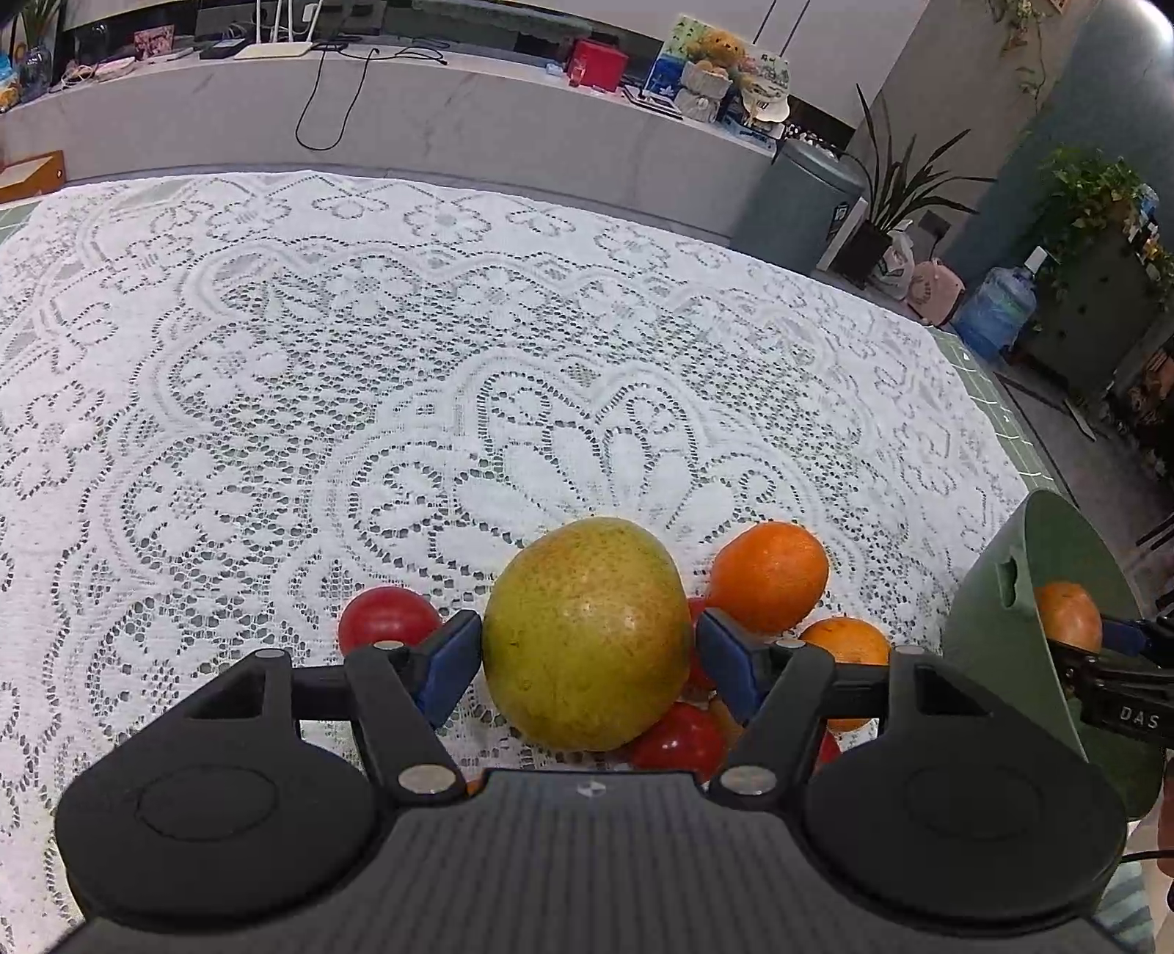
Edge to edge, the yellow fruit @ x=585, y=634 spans 54mm.
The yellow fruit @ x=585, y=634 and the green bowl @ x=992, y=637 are 185mm apart.
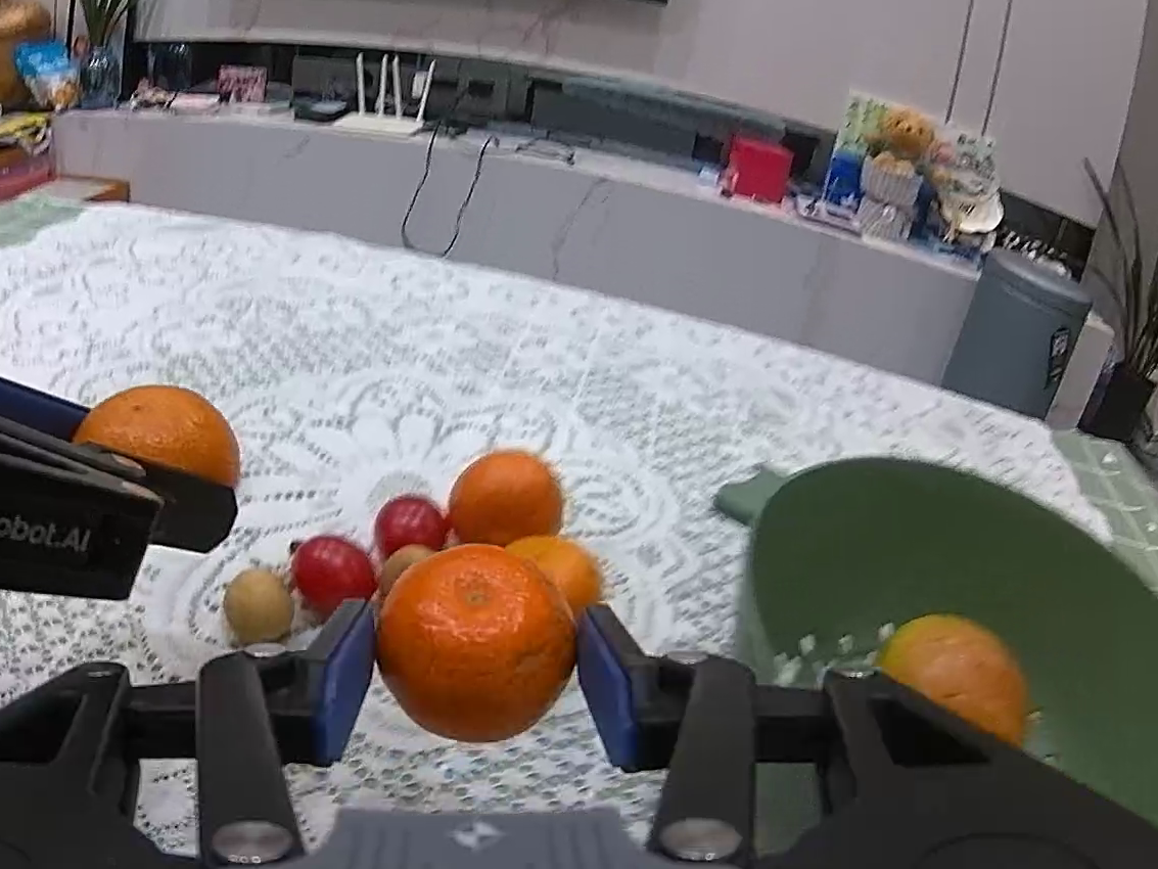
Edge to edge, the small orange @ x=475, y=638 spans 38mm.
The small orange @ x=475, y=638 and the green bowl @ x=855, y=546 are 195mm apart.
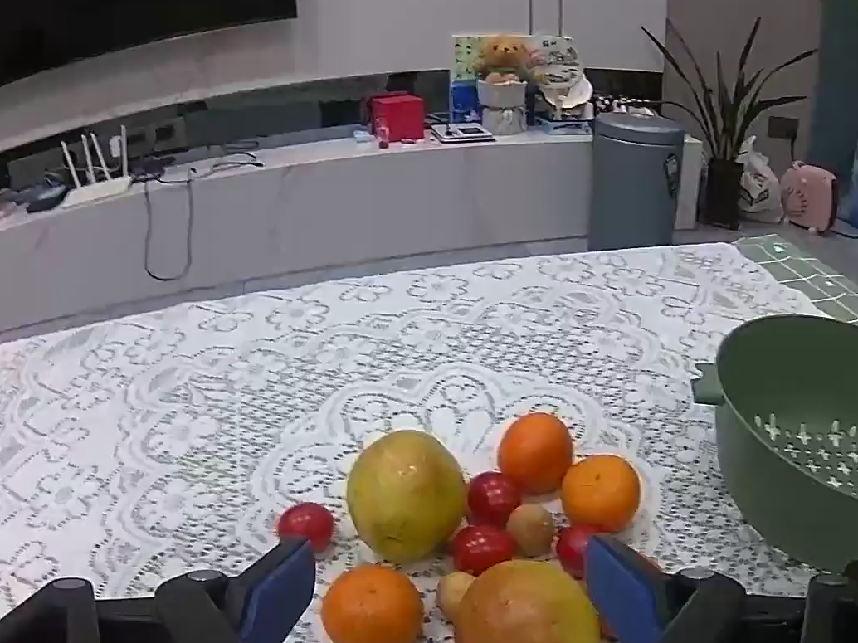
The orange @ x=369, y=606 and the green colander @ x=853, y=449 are 357mm apart.
